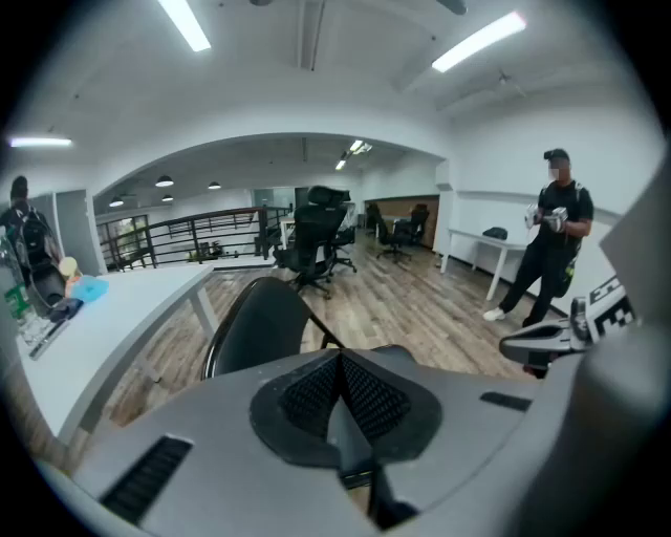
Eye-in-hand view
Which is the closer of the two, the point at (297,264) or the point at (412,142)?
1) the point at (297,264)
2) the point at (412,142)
1) the point at (297,264)
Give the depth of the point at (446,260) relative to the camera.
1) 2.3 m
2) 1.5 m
1) 2.3 m
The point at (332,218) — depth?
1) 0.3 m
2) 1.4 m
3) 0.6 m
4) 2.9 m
2) 1.4 m
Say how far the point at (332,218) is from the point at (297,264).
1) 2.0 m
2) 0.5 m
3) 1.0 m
2) 0.5 m
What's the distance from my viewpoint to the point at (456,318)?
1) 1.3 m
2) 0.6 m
1) 1.3 m
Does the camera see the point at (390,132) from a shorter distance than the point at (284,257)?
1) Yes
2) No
2) No
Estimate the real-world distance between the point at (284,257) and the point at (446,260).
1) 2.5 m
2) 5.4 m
1) 2.5 m
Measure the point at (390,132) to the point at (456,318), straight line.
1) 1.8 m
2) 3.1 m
2) 3.1 m
